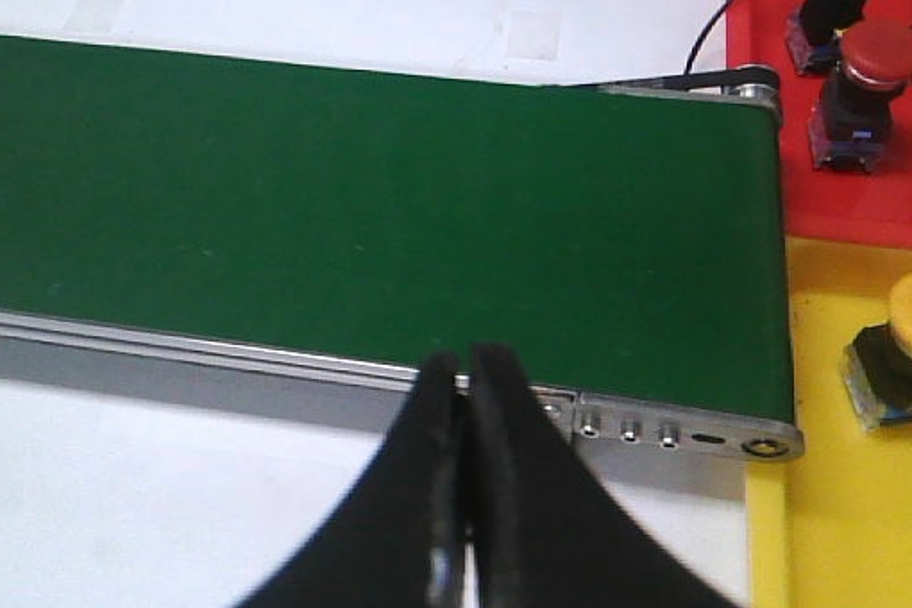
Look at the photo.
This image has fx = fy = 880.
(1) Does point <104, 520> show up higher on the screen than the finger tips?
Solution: no
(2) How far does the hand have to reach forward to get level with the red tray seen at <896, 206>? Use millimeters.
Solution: 313 millimetres
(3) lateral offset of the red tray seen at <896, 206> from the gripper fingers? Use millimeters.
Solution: right by 213 millimetres
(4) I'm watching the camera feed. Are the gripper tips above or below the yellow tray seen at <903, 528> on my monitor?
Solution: above
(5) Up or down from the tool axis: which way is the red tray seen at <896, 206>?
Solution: down
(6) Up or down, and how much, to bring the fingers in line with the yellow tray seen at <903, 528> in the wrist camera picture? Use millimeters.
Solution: down by 182 millimetres
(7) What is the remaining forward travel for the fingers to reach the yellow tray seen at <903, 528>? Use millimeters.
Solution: 184 millimetres
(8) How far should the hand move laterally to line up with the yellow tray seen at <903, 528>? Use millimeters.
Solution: right by 172 millimetres
